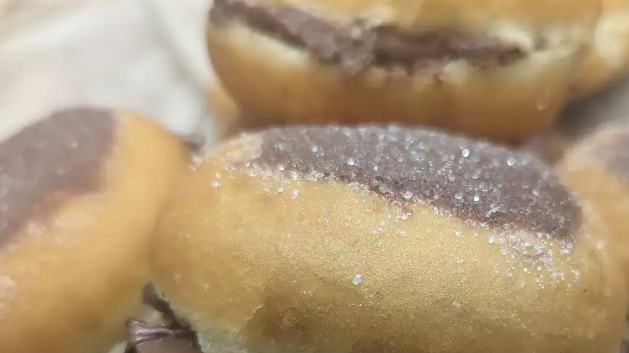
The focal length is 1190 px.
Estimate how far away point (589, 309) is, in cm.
21.6
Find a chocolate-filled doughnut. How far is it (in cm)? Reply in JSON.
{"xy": [387, 314], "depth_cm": 20.3}
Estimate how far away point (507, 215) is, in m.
0.218
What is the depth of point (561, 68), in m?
0.288
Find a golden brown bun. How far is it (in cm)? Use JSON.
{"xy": [381, 273], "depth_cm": 20.5}
